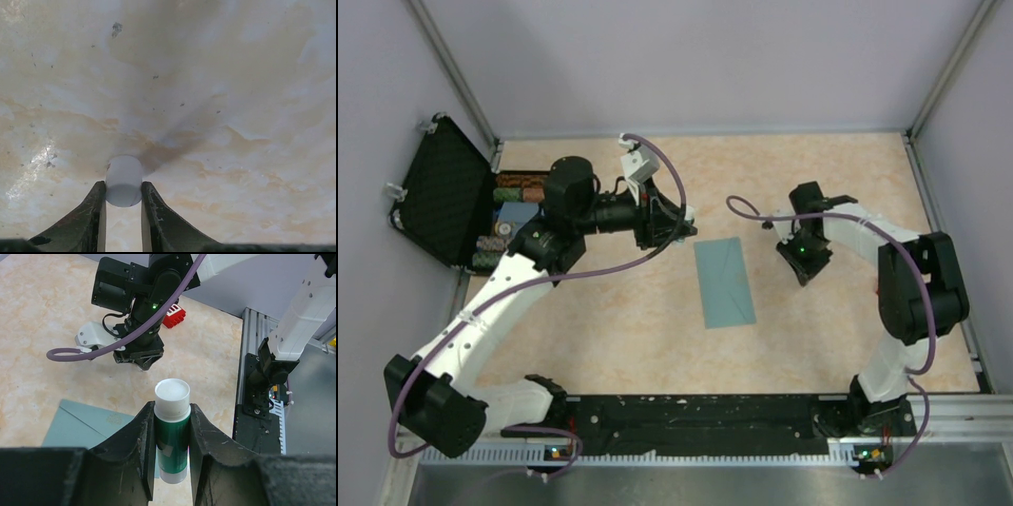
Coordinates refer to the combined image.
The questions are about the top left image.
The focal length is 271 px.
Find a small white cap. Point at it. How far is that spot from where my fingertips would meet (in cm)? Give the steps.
Where the fingertips would meet: pixel (125, 187), depth ~ 14.9 cm
Small white cap: pixel (124, 175), depth ~ 13.8 cm
Ahead = object depth - fingertip depth = 13.8 - 14.9 = -1.1 cm
Right of the fingertips ~ 0.0 cm
Down from the fingertips ~ -0.8 cm
Straight-line distance = sqrt(ahead**2 + right**2 + down**2) = sqrt((-1.1)**2 + 0.0**2 + (-0.8)**2) = 1.4 cm
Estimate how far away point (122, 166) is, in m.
0.143
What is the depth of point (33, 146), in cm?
14.5
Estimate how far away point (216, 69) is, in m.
0.116
